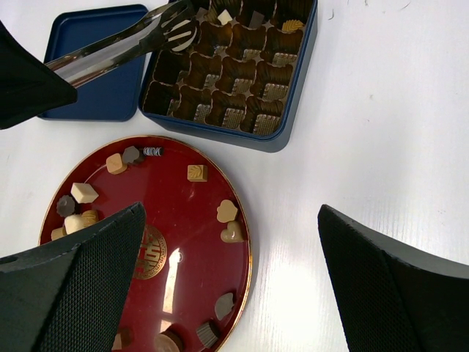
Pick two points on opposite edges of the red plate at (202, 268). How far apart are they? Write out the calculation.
Physical span: about 29.2 cm
Edges: (89, 155), (230, 332)
Apparent span = sqrt((230 - 89)^2 + (332 - 155)^2) = 226 px
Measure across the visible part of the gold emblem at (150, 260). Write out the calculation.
Physical span: about 6.3 cm
Edges: (146, 278), (158, 230)
Apparent span = sqrt((158 - 146)^2 + (278 - 230)^2) = 49 px
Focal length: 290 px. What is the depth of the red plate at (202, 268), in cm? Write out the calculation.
Depth = focal length * physical span / apparent span = 290 * 29.2 / 226 = 37.5 cm
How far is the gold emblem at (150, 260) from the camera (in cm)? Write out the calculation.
Depth = focal length * physical span / apparent span = 290 * 6.3 / 49 = 37.3 cm
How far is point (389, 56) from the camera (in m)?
0.336
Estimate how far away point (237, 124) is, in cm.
36.4
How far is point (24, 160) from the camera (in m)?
0.460
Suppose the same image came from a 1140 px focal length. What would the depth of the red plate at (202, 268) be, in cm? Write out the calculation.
Depth = focal length * physical span / apparent span = 1140 * 29.2 / 226 = 147.3 cm
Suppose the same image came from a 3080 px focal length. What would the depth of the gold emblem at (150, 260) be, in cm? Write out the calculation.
Depth = focal length * physical span / apparent span = 3080 * 6.3 / 49 = 396.0 cm
